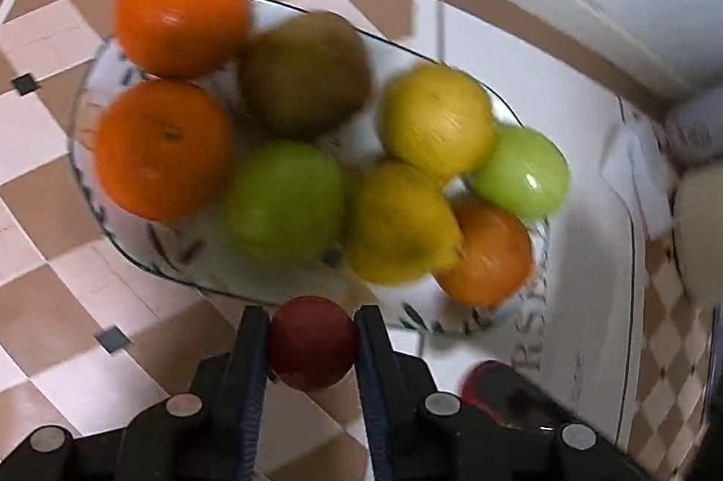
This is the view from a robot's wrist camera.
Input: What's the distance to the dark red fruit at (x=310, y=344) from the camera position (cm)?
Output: Approximately 10.9 cm.
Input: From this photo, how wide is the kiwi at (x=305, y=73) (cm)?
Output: Approximately 6.6 cm.
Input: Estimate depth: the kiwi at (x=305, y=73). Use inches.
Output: Approximately 7.7 in.
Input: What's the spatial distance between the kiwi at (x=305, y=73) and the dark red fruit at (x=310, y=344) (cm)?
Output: Approximately 12.6 cm.
